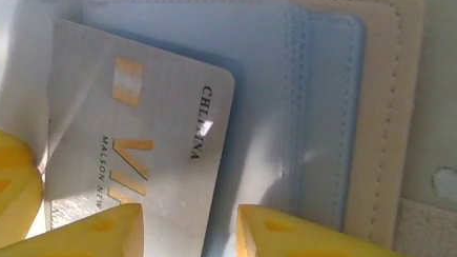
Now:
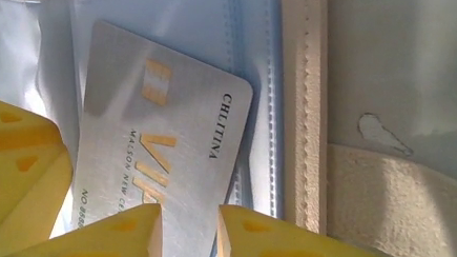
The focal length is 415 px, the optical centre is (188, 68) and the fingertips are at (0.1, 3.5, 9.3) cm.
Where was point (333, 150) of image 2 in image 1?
[402, 204]
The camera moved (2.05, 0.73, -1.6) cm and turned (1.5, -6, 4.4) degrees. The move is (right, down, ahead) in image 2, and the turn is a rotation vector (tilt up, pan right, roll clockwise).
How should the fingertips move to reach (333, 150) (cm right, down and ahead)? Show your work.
Same point in image 1: (402, 204)
Lens distortion: small
Without the rotation = (402, 204) rotated by (-1.5, 6, -4.4) degrees = (474, 206)
Disparity in x = 474 − 333 = 141 px
Pixels from centre = 474 − 188 = 286 px
Depth = (focal length × move right − pixels from centre × move ahead) ÷ disparity = (415 × 2.05 − 286 × (-1.6)) ÷ 141 = (850.75 − (-457.6)) ÷ 141 = 1308.35 ÷ 141 = 9.3 cm
Right of the camera = (x − centre x) × depth ÷ focal length = (333 − 188) × 9.3 ÷ 415 = 3.2 cm
Down from the camera = (y − centre y) × depth ÷ focal length = (150 − 68) × 9.3 ÷ 415 = 1.8 cm
Offset = (right, down, depth) − fingertips = (3.2, 1.8, 9.3) − (0.1, 3.5, 9.3) = (3.1, -1.7, 0.0) cm
Is that point where the fingertips would close? maybe
